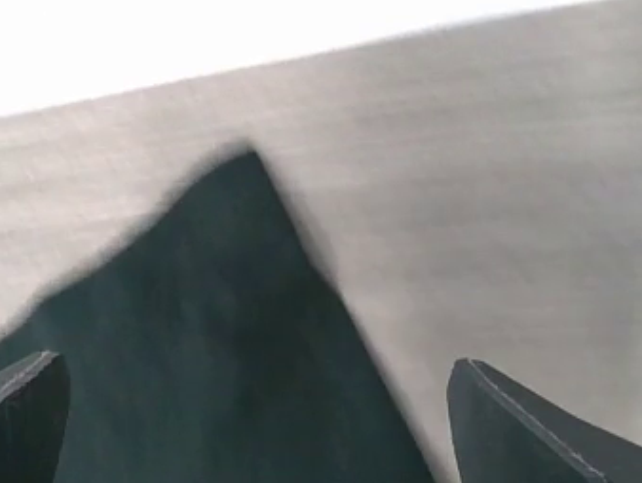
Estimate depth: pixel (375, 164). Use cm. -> 20.3
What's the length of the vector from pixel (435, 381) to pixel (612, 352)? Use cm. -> 4.2
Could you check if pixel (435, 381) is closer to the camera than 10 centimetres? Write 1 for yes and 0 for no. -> 0
